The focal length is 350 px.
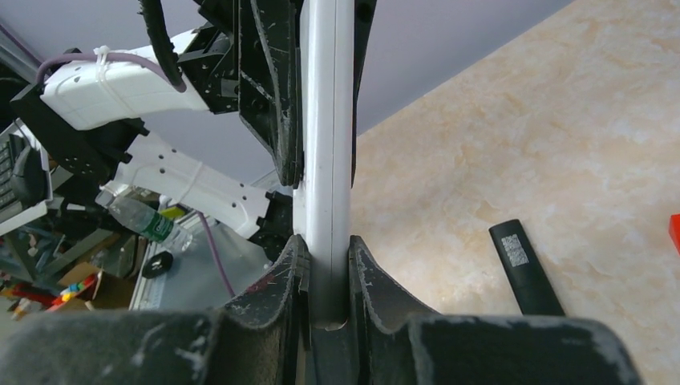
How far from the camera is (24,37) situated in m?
0.587

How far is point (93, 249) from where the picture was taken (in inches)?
118.47

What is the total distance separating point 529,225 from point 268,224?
0.352m

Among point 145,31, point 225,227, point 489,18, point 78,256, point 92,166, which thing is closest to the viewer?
point 92,166

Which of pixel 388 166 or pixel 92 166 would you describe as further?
pixel 388 166

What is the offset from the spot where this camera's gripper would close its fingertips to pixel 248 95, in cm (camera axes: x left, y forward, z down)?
(4.4, 3.3, -7.2)

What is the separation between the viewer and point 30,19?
572 mm

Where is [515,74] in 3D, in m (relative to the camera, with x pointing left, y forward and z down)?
(-0.309, 0.607, -0.213)

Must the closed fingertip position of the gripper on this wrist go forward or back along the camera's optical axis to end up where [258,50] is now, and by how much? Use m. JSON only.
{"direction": "forward", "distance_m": 0.026}

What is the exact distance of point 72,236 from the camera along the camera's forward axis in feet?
10.170

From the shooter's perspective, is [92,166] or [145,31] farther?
[145,31]

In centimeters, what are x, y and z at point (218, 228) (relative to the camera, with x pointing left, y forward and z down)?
(29.8, 84.9, 8.4)

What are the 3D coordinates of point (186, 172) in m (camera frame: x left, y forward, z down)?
(0.203, 0.456, -0.029)

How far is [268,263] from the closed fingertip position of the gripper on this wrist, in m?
0.554

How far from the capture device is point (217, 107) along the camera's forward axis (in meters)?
0.313

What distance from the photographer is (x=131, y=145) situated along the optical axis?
0.421 metres

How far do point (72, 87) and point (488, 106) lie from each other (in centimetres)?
58.4

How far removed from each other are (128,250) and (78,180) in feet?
7.578

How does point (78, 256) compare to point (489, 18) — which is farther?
point (78, 256)

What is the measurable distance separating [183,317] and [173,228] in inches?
35.50

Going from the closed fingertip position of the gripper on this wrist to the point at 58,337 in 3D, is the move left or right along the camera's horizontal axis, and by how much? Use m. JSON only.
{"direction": "left", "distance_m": 0.022}

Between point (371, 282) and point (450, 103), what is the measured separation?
631 mm

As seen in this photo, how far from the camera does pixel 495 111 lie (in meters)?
0.583

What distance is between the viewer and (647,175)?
0.401 metres

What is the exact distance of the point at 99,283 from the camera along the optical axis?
2.190 m

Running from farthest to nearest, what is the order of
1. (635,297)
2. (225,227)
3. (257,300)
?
1. (225,227)
2. (635,297)
3. (257,300)

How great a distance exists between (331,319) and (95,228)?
368.2 centimetres
